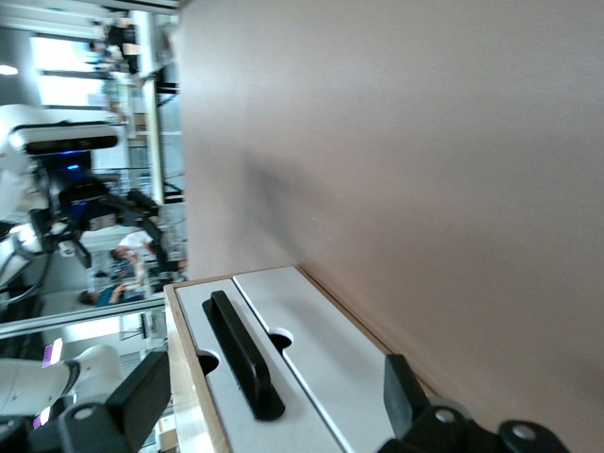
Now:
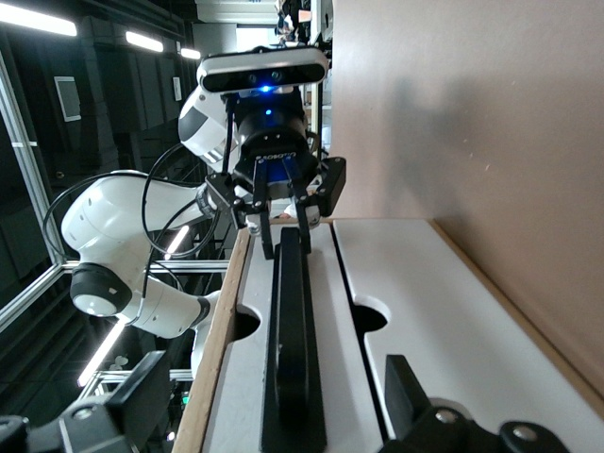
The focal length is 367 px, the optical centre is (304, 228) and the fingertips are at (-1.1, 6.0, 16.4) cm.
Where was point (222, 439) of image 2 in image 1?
[232, 421]
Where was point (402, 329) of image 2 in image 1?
[304, 345]
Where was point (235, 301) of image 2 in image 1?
[194, 348]
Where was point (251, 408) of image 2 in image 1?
[239, 403]
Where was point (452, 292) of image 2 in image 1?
[323, 316]
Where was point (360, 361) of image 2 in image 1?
[285, 366]
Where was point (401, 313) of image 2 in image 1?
[300, 335]
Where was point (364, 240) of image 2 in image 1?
[259, 287]
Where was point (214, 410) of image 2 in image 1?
[219, 410]
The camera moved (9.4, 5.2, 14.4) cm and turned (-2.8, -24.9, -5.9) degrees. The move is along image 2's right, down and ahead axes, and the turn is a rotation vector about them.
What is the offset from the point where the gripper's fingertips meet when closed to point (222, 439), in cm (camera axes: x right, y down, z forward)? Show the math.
In image 1: (232, 421)
Lens distortion: small
Corrected for the turn = (232, 421) rotated by (2.8, 24.9, 5.9) degrees = (375, 398)
Disparity in x = 375 − 222 = 153 px
Pixels from centre = 375 − 304 = 71 px
Depth = (focal length × move right − pixels from centre × move ahead) / disparity = (367 × 9.4 − 71 × 14.4) / 153 = (3449.8 − 1022.4) / 153 = 2427.4 / 153 = 15.9 cm
Right of the camera ≈ -3.6 cm
Down from the camera ≈ 9.3 cm
From the fingertips = (right, down, depth) − fingertips = (-3.6, 9.3, 15.9) − (-1.1, 6.0, 16.4) = (-2.5, 3.3, -0.5) cm
Between the fingers? no
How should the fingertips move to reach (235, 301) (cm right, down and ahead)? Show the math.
In image 1: (194, 348)
Lens distortion: small
Corrected for the turn = (194, 348) rotated by (2.8, 24.9, 5.9) degrees = (347, 321)
Disparity in x = 347 − 235 = 112 px
Pixels from centre = 347 − 304 = 43 px
Depth = (focal length × move right − pixels from centre × move ahead) / disparity = (367 × 9.4 − 43 × 14.4) / 112 = (3449.8 − 619.2) / 112 = 2830.6 / 112 = 25.3 cm
Right of the camera = (x − centre x) × depth / focal length = (235 − 304) × 25.3 / 367 = -4.8 cm
Down from the camera = (y − centre y) × depth / focal length = (301 − 228) × 25.3 / 367 = 5.0 cm
From the fingertips = (right, down, depth) − fingertips = (-4.8, 5.0, 25.3) − (-1.1, 6.0, 16.4) = (-3.7, -1.0, 8.9) cm
Between the fingers? no
